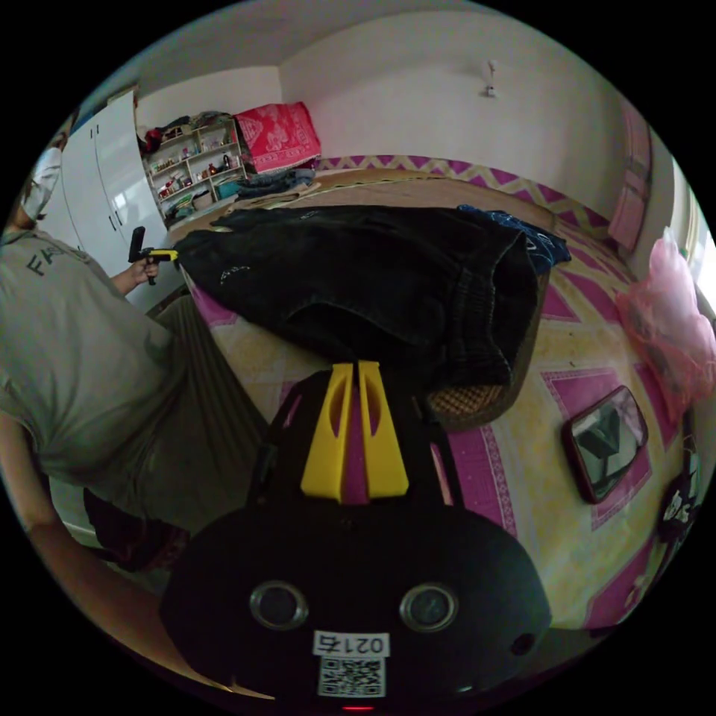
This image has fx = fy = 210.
If I drew a straight line from the surface at column 430, row 274 to the surface at column 514, row 258, how long would it be (millimetres)? Number only.
220
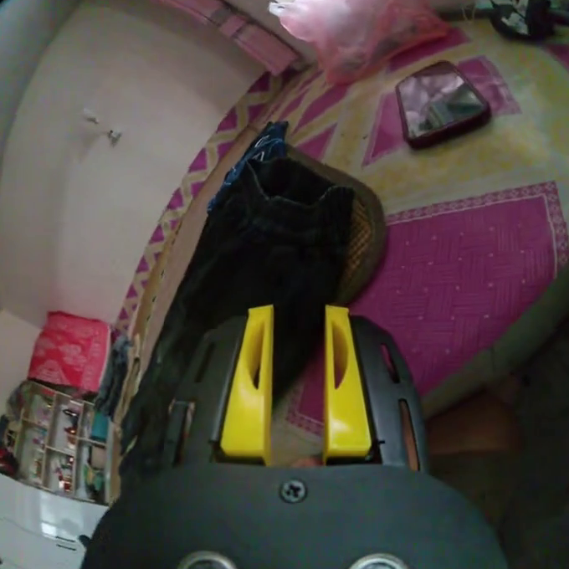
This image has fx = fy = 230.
If I drew a straight line from the surface at column 446, row 143 to the surface at column 402, row 276, how long would it be (millimetres)? Number only.
193
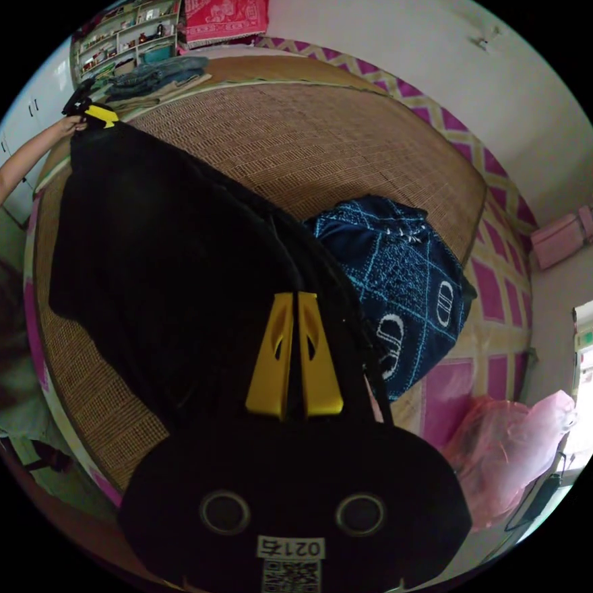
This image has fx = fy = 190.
If I drew a straight line from the surface at column 166, row 236 to the surface at column 182, row 184, how long would it be (millimetres)? Number only.
127
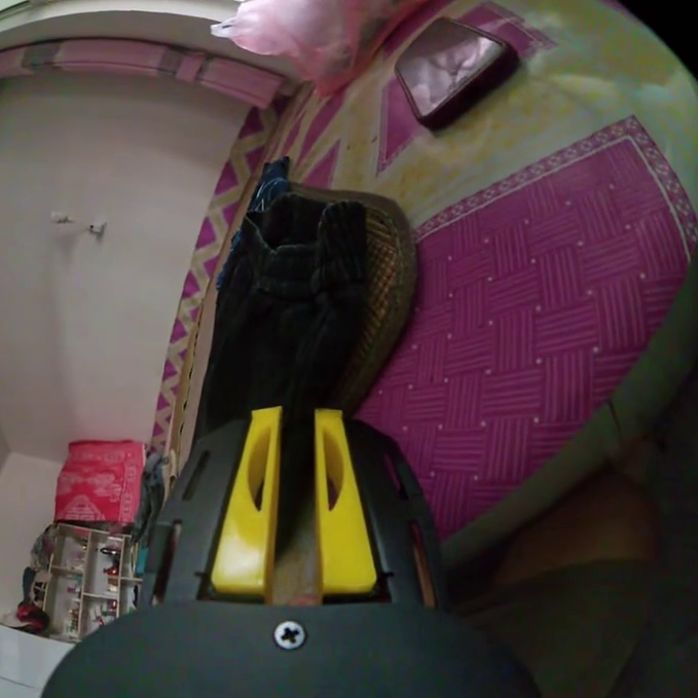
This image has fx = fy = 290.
If I drew a straight line from the surface at column 195, row 282 to the surface at column 430, row 236, how long would it be (millimetres)? Number only.
2699
